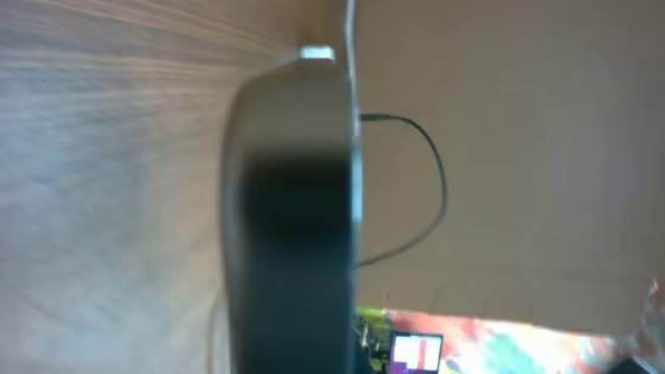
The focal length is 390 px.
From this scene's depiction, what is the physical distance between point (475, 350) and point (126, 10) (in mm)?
3084

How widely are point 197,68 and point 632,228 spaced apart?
0.912 metres

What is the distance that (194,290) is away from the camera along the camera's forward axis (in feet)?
0.725

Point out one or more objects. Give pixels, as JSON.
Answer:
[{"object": "phone", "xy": [288, 222]}]

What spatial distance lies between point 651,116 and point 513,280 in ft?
1.329

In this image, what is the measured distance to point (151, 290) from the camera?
179 mm

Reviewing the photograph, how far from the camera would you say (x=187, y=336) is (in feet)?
0.707

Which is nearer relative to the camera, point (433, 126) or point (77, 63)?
point (77, 63)

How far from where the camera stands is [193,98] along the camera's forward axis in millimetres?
204

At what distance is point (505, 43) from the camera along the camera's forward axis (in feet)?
2.425

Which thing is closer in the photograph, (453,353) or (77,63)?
(77,63)

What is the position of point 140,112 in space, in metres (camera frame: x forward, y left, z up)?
(0.162, 0.082, 0.032)

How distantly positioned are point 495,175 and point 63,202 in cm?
80.3

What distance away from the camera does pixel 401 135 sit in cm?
81.5

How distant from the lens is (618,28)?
2.326 ft

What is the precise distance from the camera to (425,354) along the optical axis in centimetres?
254.0

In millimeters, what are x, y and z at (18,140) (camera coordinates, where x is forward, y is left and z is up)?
(109, 92, 14)

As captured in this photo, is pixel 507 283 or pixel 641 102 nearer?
pixel 641 102
